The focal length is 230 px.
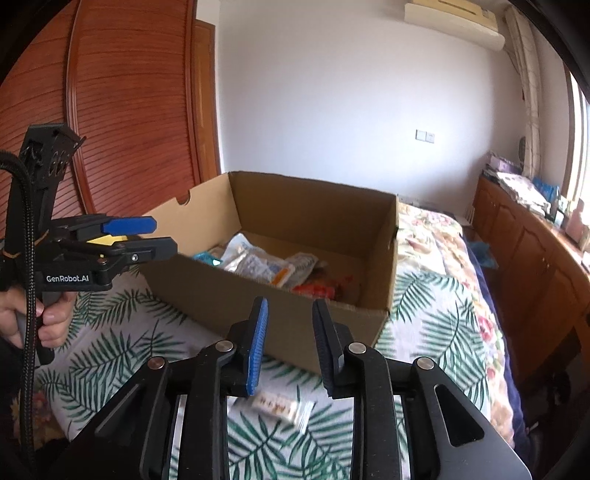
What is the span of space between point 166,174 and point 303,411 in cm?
114.1

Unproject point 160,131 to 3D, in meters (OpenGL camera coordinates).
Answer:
(-0.614, 0.541, -0.863)

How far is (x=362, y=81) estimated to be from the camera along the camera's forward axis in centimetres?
139.2

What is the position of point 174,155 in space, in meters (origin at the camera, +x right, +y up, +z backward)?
(-0.587, 0.458, -1.002)

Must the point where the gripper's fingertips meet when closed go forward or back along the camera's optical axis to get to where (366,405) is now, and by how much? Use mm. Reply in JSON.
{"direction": "back", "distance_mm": 80}

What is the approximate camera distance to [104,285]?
10.1cm

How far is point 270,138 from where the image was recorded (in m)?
1.918

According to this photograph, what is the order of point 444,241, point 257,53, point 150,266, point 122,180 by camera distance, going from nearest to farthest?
1. point 150,266
2. point 122,180
3. point 444,241
4. point 257,53

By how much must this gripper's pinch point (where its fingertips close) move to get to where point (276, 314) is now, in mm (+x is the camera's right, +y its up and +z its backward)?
(-11, -16, -38)

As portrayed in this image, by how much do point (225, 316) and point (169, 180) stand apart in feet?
3.446

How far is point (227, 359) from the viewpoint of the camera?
7.3 cm

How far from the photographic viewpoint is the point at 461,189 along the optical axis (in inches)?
59.95

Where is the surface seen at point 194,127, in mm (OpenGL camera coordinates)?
(-520, 646, -1061)

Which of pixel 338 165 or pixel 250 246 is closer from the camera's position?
pixel 250 246

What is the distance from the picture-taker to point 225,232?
1.342 ft

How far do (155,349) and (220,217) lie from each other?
0.250 m

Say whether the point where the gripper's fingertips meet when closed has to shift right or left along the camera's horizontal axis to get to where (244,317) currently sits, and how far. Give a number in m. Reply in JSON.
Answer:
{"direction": "left", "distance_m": 0.040}

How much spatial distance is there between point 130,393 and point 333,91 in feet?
6.556

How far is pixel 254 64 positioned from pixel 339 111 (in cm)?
89.5

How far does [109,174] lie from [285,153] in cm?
155.9

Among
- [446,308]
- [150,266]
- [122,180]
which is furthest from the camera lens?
[122,180]

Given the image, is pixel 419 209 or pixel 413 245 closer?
pixel 413 245

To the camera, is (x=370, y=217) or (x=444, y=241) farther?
(x=444, y=241)

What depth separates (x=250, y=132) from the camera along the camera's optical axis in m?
1.944

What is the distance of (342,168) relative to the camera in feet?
6.103

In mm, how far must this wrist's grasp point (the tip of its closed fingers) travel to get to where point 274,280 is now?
162

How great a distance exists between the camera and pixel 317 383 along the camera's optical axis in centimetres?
19.8
